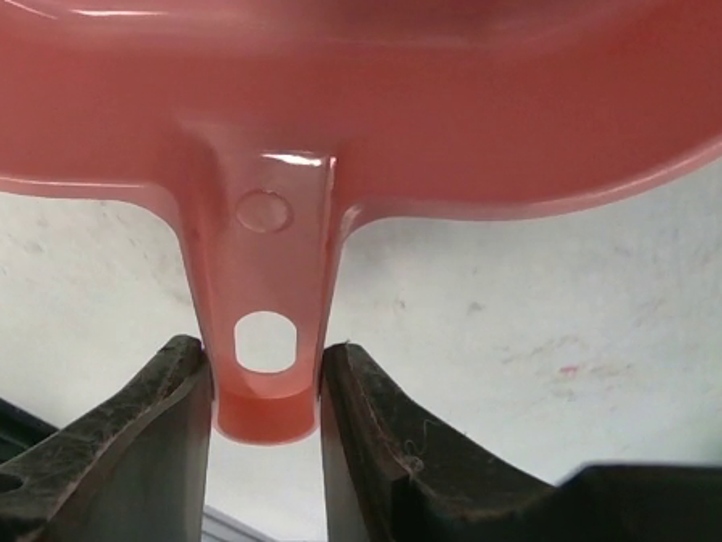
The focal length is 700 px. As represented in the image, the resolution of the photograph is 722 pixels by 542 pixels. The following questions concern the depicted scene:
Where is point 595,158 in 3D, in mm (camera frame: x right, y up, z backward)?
(33, 16, -105)

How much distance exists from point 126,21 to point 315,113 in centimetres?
3.6

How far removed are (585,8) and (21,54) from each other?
91 millimetres

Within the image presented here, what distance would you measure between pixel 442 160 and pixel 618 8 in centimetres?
3.5

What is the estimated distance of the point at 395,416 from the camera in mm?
97

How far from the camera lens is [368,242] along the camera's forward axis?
173 mm

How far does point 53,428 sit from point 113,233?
0.18 meters

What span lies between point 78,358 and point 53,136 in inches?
5.95

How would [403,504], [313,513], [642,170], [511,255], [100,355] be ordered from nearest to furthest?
[403,504]
[642,170]
[511,255]
[100,355]
[313,513]

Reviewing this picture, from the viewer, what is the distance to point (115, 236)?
17.1 centimetres

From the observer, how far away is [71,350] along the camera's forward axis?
232 mm

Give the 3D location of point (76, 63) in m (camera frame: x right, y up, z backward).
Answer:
(-0.048, 0.035, -0.113)

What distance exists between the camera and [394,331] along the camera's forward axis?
0.21 metres

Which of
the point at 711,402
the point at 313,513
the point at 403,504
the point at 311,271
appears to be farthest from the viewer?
the point at 313,513

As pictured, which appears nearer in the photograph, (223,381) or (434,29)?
(434,29)

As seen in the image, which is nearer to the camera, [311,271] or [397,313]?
[311,271]

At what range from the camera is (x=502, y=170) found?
4.33 inches

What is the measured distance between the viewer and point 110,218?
164 millimetres

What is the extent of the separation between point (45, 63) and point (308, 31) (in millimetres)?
45

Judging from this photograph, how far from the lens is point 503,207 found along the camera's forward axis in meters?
0.11

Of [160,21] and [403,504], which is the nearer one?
[403,504]

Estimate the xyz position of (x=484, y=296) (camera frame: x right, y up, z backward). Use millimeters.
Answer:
(33, -7, -195)

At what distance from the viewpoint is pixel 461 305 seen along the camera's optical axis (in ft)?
0.65
